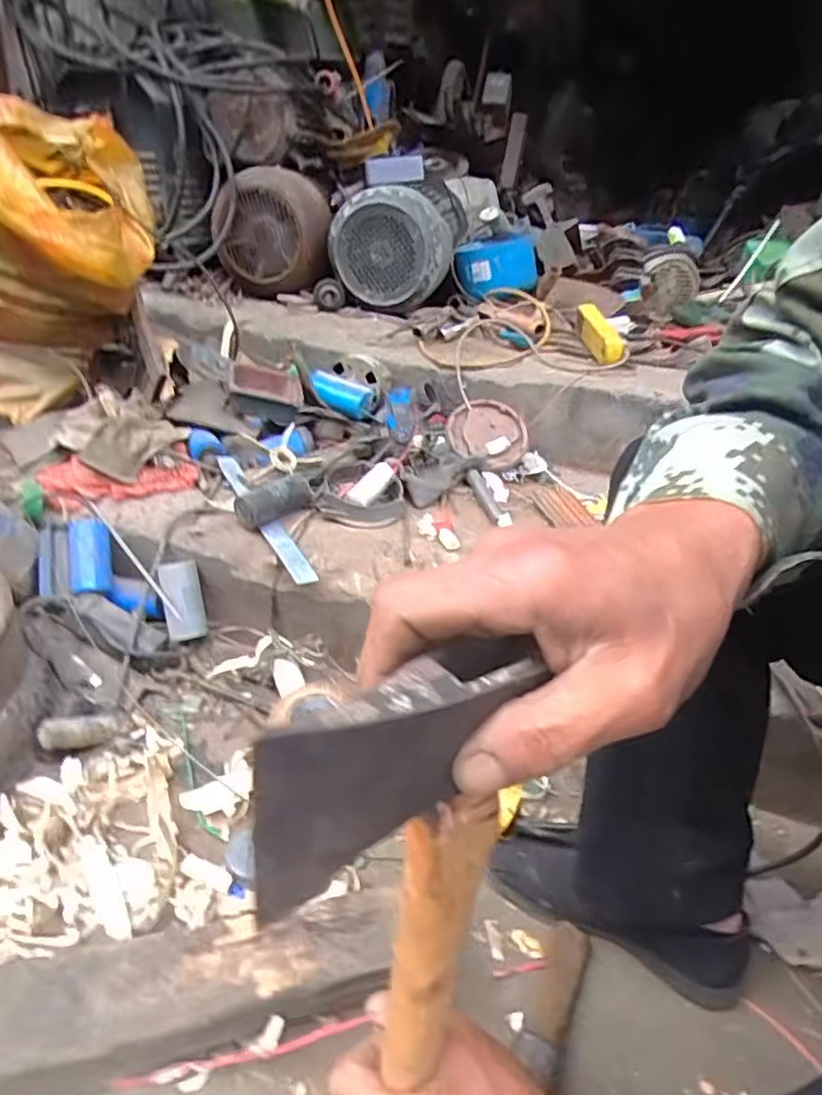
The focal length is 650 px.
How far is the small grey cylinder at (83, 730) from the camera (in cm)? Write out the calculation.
Edges: (36, 736), (120, 730)
True size ≈ 9.4 cm
Apparent size = √((120 - 36)² + (736 - 730)²) = 84 px
Distance = focal length × true size / apparent size = 650 × 9.4 / 84 = 72.7 cm
